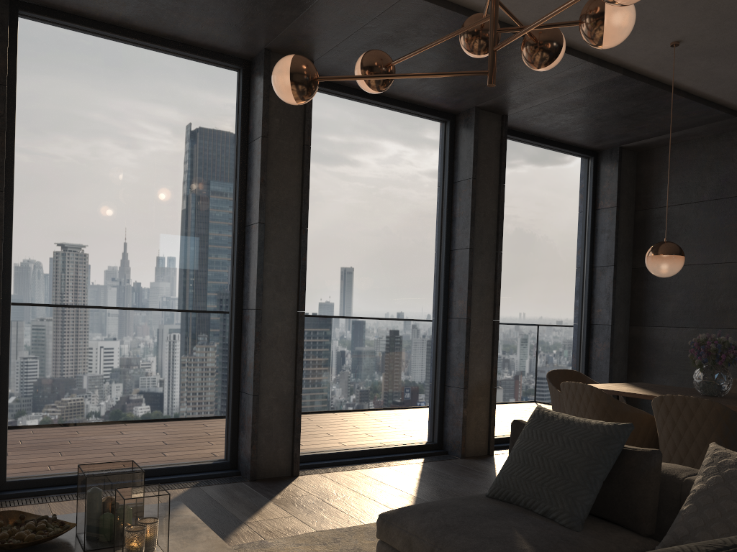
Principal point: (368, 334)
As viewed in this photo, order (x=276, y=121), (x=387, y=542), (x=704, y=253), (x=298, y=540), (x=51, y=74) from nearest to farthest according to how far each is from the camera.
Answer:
1. (x=387, y=542)
2. (x=298, y=540)
3. (x=51, y=74)
4. (x=276, y=121)
5. (x=704, y=253)

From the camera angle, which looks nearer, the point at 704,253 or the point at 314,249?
the point at 314,249

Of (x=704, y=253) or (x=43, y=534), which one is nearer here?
(x=43, y=534)

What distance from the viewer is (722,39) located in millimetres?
4101

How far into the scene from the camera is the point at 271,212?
448cm

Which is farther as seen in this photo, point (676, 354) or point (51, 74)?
point (676, 354)

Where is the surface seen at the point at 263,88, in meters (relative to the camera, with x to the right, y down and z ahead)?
(-0.72, -1.70, 4.38)

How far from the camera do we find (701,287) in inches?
236

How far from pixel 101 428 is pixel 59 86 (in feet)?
7.19

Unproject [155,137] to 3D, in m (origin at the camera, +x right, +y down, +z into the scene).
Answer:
(-1.44, -1.33, 4.30)

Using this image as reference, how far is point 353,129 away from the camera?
201 inches

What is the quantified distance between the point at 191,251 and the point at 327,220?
1123 mm

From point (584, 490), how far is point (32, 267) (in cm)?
343

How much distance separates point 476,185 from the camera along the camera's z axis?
5467 mm

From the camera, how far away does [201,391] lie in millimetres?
4535

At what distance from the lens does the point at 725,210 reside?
5.81 meters

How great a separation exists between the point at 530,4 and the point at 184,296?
289 cm

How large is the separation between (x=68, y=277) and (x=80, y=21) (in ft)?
5.28

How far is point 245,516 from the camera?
3656 mm

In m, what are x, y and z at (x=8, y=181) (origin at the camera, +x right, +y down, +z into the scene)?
(-2.17, -0.92, 3.82)

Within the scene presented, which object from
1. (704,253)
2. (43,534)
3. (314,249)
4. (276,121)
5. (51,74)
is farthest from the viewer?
(704,253)

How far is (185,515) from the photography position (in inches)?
103

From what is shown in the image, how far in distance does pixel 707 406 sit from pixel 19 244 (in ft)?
13.1
